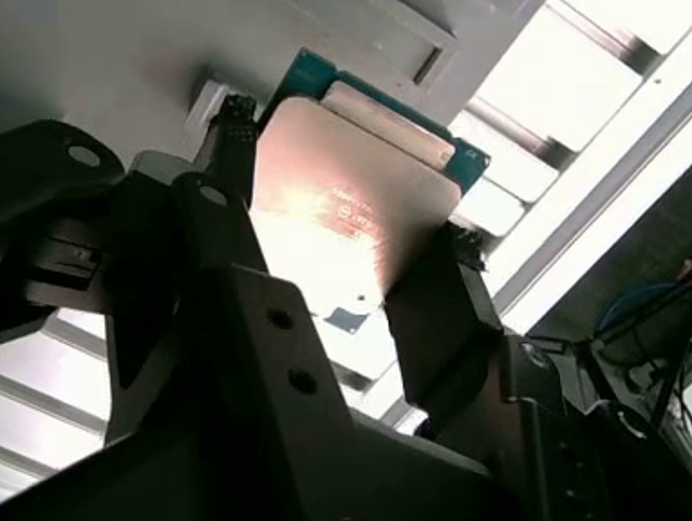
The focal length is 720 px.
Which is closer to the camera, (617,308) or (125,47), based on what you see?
(125,47)

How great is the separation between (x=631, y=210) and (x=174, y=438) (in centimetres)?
22.9

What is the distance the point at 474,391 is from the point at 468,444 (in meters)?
0.014

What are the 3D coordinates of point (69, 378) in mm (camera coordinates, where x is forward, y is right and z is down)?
(290, -115, 49)

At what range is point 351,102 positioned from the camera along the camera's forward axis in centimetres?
13.8

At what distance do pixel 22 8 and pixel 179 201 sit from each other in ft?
0.463

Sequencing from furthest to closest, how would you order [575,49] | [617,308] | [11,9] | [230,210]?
[617,308] > [575,49] > [11,9] > [230,210]

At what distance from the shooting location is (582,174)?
0.257 metres

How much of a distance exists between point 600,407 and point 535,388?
11 mm

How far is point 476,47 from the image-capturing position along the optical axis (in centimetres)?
22.2

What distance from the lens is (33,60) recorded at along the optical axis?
21.4 cm

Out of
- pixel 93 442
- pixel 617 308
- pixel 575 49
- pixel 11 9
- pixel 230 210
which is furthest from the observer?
pixel 617 308

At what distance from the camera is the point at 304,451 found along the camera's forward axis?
6.9cm

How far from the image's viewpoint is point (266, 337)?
8.1cm

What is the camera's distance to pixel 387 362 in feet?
0.970

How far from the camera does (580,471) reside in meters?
0.093

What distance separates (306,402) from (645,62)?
20.8cm

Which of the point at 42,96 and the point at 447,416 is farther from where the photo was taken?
the point at 42,96

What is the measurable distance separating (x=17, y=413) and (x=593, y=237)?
0.245 m

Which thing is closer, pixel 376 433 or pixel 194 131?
pixel 376 433

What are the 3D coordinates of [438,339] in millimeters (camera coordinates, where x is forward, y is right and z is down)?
(138, 17, 15)

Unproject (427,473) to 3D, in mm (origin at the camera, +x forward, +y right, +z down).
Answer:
(85, 9, 25)

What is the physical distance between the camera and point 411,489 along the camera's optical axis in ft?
0.266
